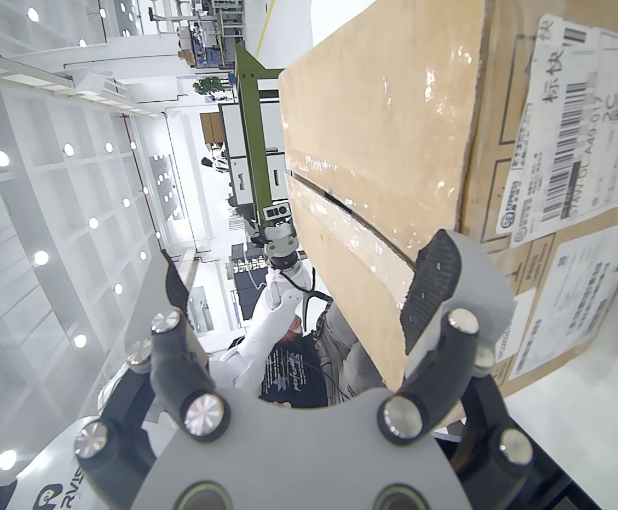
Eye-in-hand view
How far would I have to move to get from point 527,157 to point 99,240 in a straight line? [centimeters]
It comes to 667.5 centimeters.
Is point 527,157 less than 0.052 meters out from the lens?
No
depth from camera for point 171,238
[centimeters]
Maybe 696.6 centimeters.
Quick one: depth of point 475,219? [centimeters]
Looks like 9.5 centimeters.
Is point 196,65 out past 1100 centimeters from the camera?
No
